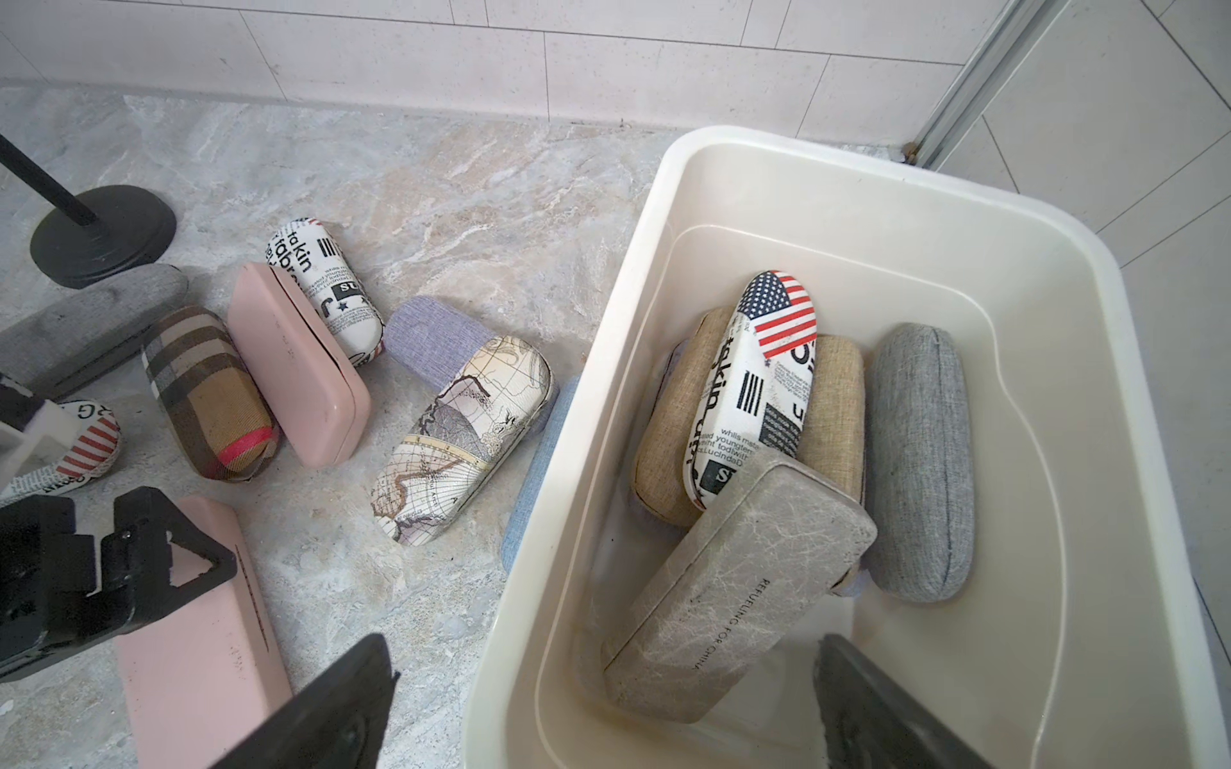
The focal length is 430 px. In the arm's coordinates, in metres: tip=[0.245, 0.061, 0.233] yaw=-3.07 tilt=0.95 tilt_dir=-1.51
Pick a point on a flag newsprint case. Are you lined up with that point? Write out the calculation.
Flag newsprint case: at (760, 379)
Going straight down, the gripper lands at: (593, 651)
Gap right in the image ≈ 0.097 m
Gap up in the image ≈ 0.132 m
Image right, in the arm's axes = (cos(yaw), sin(yaw)) = (cos(-3.07), sin(-3.07)) = (-0.997, -0.072)
Image up, in the arm's axes = (-sin(yaw), cos(yaw)) = (0.072, -0.997)
Move = gap right · image right + gap up · image up = 0.097 · (-0.997, -0.072) + 0.132 · (0.072, -0.997) = (-0.087, -0.139) m
New position = tip + move = (0.245, 0.061) + (-0.087, -0.139) = (0.158, -0.078) m
Length of the move = √((-0.087)² + (-0.139)²) = 0.164 m
Lined up (within 0.02 m)? 0.164 ≥ 0.02, so no
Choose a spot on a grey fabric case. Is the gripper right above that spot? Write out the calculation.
Grey fabric case: at (920, 459)
Going straight down, the gripper lands at: (593, 651)
Gap right in the image ≈ 0.179 m
Gap up in the image ≈ 0.088 m
Image right, in the arm's axes = (cos(yaw), sin(yaw)) = (cos(-3.07), sin(-3.07)) = (-0.997, -0.072)
Image up, in the arm's axes = (-sin(yaw), cos(yaw)) = (0.072, -0.997)
Move = gap right · image right + gap up · image up = 0.179 · (-0.997, -0.072) + 0.088 · (0.072, -0.997) = (-0.172, -0.101) m
New position = tip + move = (0.245, 0.061) + (-0.172, -0.101) = (0.073, -0.040) m
Length of the move = √((-0.172)² + (-0.101)²) = 0.199 m
Lined up (within 0.02 m)? 0.199 ≥ 0.02, so no
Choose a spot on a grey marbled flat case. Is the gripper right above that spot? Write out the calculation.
Grey marbled flat case: at (739, 586)
Going straight down, the gripper lands at: (593, 651)
Gap right in the image ≈ 0.072 m
Gap up in the image ≈ 0.027 m
Image right, in the arm's axes = (cos(yaw), sin(yaw)) = (cos(-3.07), sin(-3.07)) = (-0.997, -0.072)
Image up, in the arm's axes = (-sin(yaw), cos(yaw)) = (0.072, -0.997)
Move = gap right · image right + gap up · image up = 0.072 · (-0.997, -0.072) + 0.027 · (0.072, -0.997) = (-0.070, -0.032) m
New position = tip + move = (0.245, 0.061) + (-0.070, -0.032) = (0.175, 0.029) m
Length of the move = √((-0.070)² + (-0.032)²) = 0.077 m
Lined up (within 0.02 m)? 0.077 ≥ 0.02, so no
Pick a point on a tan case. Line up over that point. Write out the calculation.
Tan case: at (672, 427)
Going straight down, the gripper lands at: (593, 651)
Gap right in the image ≈ 0.048 m
Gap up in the image ≈ 0.117 m
Image right, in the arm's axes = (cos(yaw), sin(yaw)) = (cos(-3.07), sin(-3.07)) = (-0.997, -0.072)
Image up, in the arm's axes = (-sin(yaw), cos(yaw)) = (0.072, -0.997)
Move = gap right · image right + gap up · image up = 0.048 · (-0.997, -0.072) + 0.117 · (0.072, -0.997) = (-0.039, -0.120) m
New position = tip + move = (0.245, 0.061) + (-0.039, -0.120) = (0.206, -0.059) m
Length of the move = √((-0.039)² + (-0.120)²) = 0.126 m
Lined up already (within 0.02 m)? 0.126 ≥ 0.02, so no
